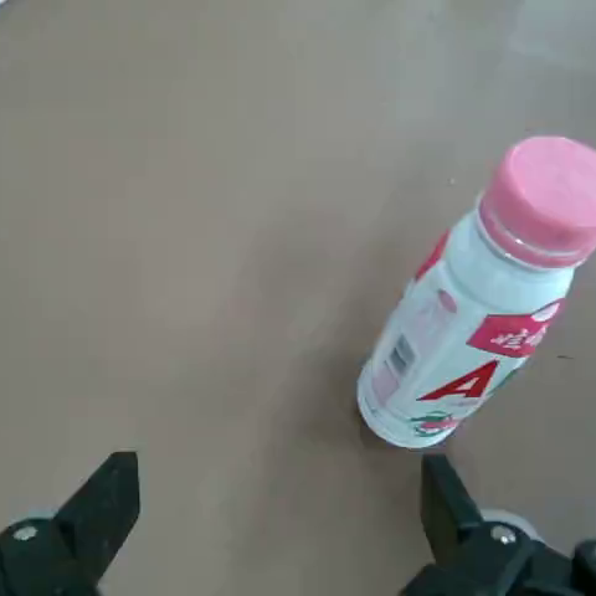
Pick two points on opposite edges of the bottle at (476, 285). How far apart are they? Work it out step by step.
Actual size ≈ 5.2 cm
Edge pixels: (430, 254), (544, 332)
Apparent size = √((544 − 430)² + (332 − 254)²) = 138 px
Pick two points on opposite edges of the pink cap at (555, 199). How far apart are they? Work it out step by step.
Actual size ≈ 4.3 cm
Edge pixels: (523, 261), (584, 145)
Apparent size = √((584 − 523)² + (261 − 145)²) = 131 px
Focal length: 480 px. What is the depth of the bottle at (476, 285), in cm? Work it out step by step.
Distance from the camera = focal length × actual size ÷ apparent size = 480 × 5.2 ÷ 138 = 18.1 cm
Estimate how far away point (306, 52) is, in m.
0.51
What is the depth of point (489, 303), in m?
0.17
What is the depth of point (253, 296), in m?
0.35
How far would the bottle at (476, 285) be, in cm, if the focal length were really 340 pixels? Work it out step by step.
Distance from the camera = focal length × actual size ÷ apparent size = 340 × 5.2 ÷ 138 = 12.8 cm
